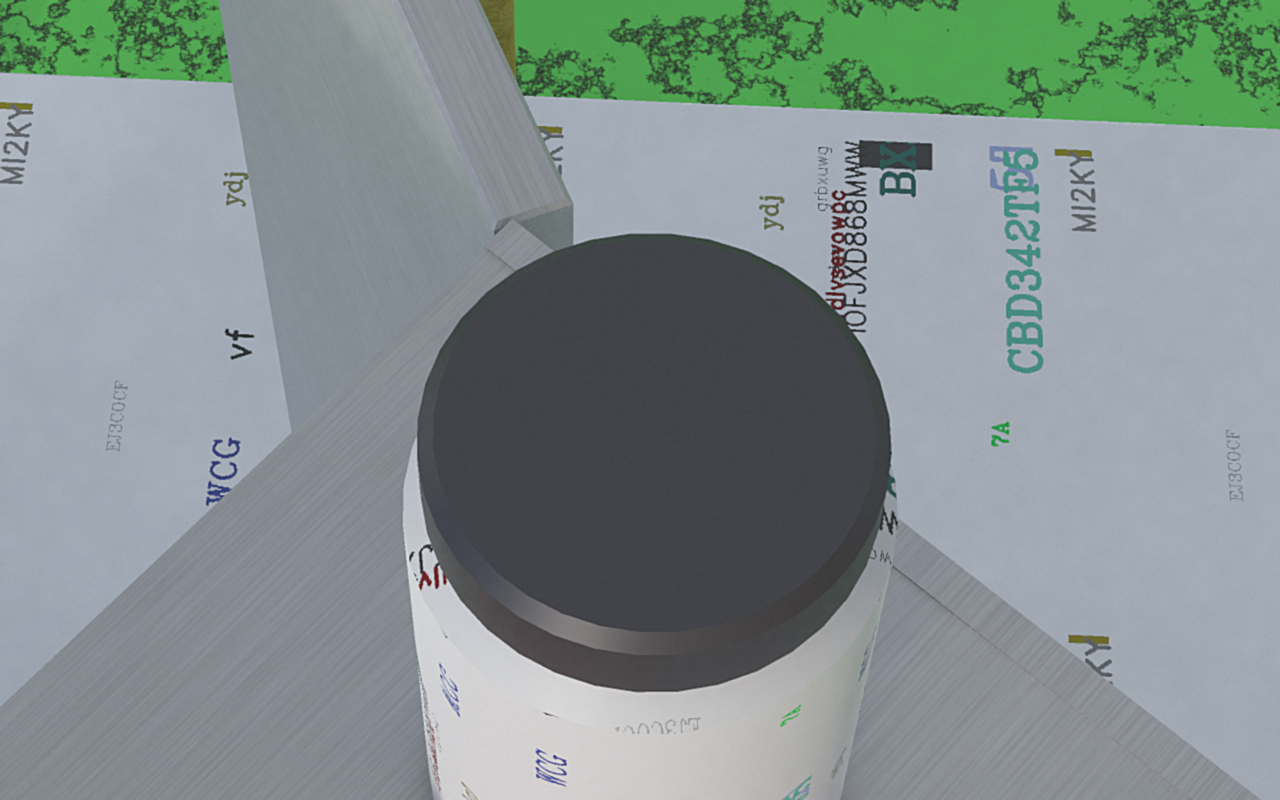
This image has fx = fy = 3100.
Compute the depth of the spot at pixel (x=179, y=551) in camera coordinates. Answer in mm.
479
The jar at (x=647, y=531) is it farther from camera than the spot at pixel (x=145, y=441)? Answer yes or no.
No
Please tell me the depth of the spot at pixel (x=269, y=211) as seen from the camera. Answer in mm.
825
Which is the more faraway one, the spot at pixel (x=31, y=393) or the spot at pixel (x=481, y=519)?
spot at pixel (x=31, y=393)
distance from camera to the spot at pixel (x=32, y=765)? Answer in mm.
462
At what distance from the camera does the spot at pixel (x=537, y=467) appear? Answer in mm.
364
